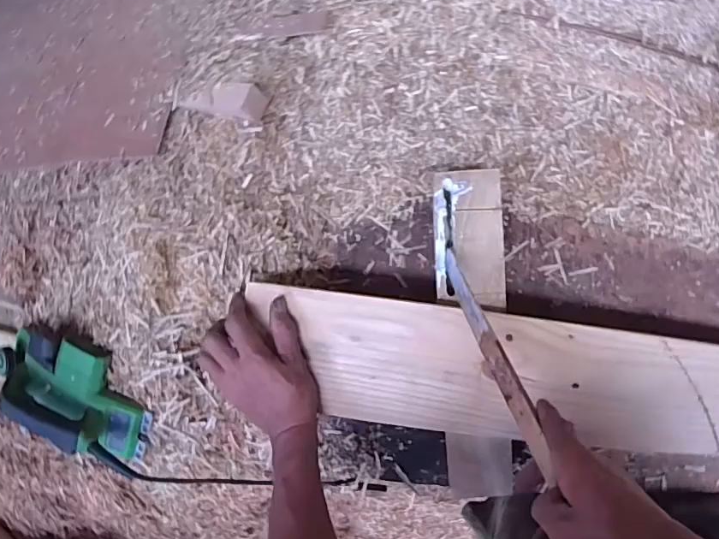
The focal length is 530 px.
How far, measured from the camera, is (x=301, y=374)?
53.9cm

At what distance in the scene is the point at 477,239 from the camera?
57.5cm

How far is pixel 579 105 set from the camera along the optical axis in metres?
0.630

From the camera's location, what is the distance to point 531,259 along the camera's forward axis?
25.00 inches

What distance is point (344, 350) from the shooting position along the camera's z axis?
56.2cm

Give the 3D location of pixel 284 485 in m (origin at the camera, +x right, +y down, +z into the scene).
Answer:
(-0.079, 0.201, 0.470)

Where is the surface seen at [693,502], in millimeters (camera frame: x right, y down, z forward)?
(462, 329, 578)

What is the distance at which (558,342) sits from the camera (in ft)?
1.747

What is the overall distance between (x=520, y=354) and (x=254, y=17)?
55.3 centimetres

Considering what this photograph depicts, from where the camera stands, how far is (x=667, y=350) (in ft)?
1.683

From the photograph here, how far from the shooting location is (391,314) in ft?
1.841

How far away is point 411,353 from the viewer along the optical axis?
1.814ft

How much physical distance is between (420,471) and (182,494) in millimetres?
350

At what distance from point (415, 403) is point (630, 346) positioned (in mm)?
249

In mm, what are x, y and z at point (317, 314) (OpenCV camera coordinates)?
(-45, 48, 569)

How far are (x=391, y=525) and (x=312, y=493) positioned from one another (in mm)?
743
